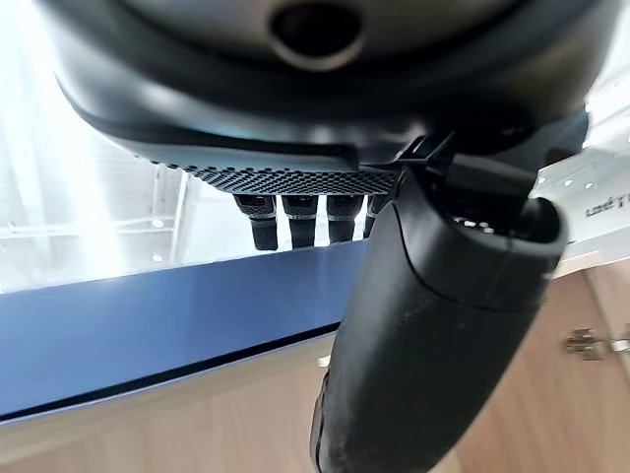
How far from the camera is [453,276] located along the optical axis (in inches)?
2.05

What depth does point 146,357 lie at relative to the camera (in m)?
0.092

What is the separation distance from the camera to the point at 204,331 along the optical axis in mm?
96

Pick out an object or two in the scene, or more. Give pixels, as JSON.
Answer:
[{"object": "folder", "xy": [148, 326]}]

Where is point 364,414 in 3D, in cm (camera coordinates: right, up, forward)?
(0.9, -4.1, 7.4)

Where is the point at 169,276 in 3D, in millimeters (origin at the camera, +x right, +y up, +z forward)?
(-54, -10, 100)

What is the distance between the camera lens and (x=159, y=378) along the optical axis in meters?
0.096

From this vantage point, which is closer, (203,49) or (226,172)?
(203,49)

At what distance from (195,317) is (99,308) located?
0.089ft

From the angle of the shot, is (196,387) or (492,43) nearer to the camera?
(492,43)

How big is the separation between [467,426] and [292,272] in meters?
0.074

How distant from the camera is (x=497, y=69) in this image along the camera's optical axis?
0.042 meters

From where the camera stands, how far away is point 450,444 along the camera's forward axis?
7.4cm

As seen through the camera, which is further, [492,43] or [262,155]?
[262,155]

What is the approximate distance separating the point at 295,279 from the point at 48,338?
2.91 inches

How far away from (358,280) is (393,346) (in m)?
0.017

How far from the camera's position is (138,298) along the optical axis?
3.75 inches

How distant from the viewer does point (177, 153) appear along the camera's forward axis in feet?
0.209
